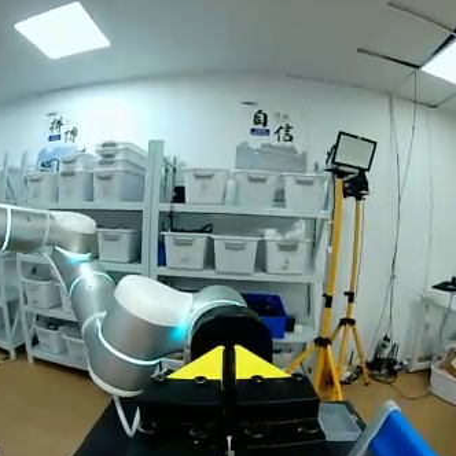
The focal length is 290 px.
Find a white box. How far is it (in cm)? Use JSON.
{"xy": [232, 252], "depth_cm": 175.4}
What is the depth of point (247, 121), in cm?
231.1
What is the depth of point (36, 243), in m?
0.53
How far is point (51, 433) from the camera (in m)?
1.21
